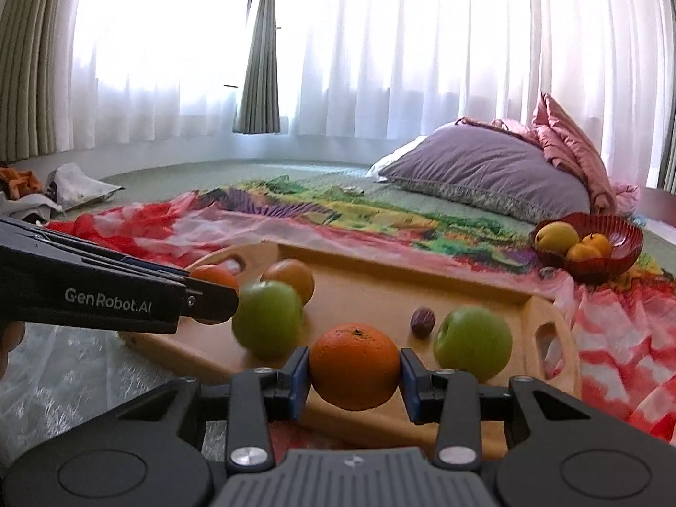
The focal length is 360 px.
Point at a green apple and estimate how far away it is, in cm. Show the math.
Position in the image: (269, 311)
Endpoints: (267, 281), (267, 358)
Size in pixels = 358 − 281 = 77 px
True size ≈ 5.7 cm
Depth = focal length × true size ÷ size in pixels = 360 × 5.7 ÷ 77 = 26.6 cm
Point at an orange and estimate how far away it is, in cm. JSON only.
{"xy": [352, 361], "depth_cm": 12.2}
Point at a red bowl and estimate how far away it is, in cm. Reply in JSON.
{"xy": [626, 237], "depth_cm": 49.4}
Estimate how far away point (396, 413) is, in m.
0.22
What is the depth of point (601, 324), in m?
0.34
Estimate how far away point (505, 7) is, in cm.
124.8
